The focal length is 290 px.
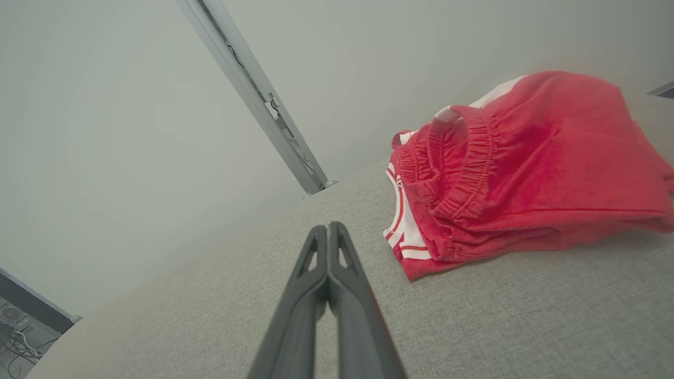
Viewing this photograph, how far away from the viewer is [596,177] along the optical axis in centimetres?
20.5

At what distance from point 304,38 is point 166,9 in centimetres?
28.8

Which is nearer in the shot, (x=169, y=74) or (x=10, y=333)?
(x=169, y=74)

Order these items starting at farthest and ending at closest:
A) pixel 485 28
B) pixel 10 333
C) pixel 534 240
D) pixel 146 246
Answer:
pixel 10 333, pixel 146 246, pixel 485 28, pixel 534 240

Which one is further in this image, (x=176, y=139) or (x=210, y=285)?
(x=176, y=139)

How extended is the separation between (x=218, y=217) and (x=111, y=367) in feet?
1.493

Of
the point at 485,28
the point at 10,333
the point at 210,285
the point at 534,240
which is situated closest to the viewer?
the point at 534,240

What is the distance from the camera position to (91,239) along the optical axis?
79.2cm

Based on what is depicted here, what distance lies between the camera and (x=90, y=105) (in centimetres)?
64.8

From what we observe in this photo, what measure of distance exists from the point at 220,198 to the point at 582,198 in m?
0.742

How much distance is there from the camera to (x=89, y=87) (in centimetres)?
63.1

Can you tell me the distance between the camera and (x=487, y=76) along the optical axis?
664mm

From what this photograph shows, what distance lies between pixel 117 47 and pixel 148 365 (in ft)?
2.113

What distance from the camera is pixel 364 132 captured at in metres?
0.714

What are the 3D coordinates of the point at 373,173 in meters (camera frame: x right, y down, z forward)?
(0.051, -0.023, 0.411)

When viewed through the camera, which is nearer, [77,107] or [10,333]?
[77,107]

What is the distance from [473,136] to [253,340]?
26.4cm

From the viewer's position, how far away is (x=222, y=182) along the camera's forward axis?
2.441ft

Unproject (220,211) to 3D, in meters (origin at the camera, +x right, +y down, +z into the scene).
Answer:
(-0.323, 0.059, 0.778)

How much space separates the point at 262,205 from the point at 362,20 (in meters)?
0.499

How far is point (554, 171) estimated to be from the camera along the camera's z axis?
225 millimetres

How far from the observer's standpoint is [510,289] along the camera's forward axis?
0.203 metres

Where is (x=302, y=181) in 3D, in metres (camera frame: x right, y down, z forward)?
(-0.093, -0.022, 0.760)
